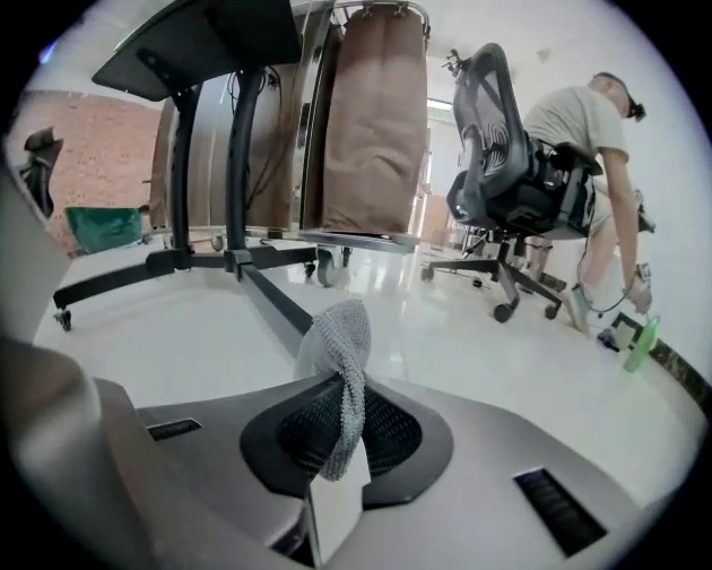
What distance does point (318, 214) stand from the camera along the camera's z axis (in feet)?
1.568

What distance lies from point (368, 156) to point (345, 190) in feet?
0.376

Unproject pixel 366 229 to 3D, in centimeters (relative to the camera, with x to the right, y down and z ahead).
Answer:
(3.1, -16.1, 47.6)

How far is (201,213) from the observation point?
49.8 cm

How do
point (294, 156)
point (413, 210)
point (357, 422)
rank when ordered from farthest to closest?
point (413, 210), point (294, 156), point (357, 422)

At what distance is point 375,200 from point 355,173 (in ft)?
0.309

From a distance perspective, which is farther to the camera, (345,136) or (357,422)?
(345,136)

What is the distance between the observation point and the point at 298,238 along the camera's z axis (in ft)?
1.568

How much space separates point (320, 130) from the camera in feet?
1.193

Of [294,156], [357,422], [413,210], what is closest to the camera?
[357,422]

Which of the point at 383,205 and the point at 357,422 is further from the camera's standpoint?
the point at 383,205

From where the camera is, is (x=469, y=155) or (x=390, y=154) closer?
(x=390, y=154)

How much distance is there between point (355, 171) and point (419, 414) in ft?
1.674

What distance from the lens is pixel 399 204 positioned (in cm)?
44.2

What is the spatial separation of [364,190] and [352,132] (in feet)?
0.555

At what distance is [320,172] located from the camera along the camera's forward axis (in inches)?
16.58

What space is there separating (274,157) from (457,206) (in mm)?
719

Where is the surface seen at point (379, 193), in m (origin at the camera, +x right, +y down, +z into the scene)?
(0.064, -0.251, 0.435)

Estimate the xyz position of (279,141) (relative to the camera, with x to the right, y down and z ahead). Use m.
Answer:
(-0.207, -0.392, 0.359)

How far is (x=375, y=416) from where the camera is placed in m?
0.084

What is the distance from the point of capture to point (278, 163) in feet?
1.253

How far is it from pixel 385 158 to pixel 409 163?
66 millimetres

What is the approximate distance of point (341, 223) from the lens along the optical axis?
47.5cm
